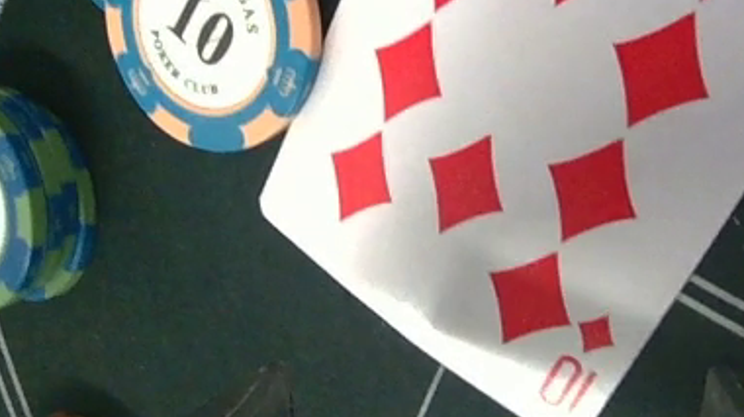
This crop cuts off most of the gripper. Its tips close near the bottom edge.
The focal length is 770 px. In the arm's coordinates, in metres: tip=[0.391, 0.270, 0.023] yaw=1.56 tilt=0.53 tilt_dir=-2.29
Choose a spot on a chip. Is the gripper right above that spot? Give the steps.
Chip: pixel (212, 14)
Going straight down, the gripper lands at: (531, 375)
Gap right in the image ≈ -0.051 m
Gap up in the image ≈ 0.050 m
Image right, in the arm's axes = (cos(yaw), sin(yaw)) = (cos(1.56), sin(1.56)) = (0.011, 1.000)
Image up, in the arm's axes = (-sin(yaw), cos(yaw)) = (-1.000, 0.011)
Move = gap right × image right + gap up × image up = -0.051 × (0.011, 1.000) + 0.050 × (-1.000, 0.011) = (-0.051, -0.050) m
New position = tip + move = (0.391, 0.270) + (-0.051, -0.050) = (0.340, 0.220) m
Length of the move = √((-0.051)² + (-0.050)²) = 0.071 m
Lined up (within 0.02 m)? 0.071 ≥ 0.02, so no
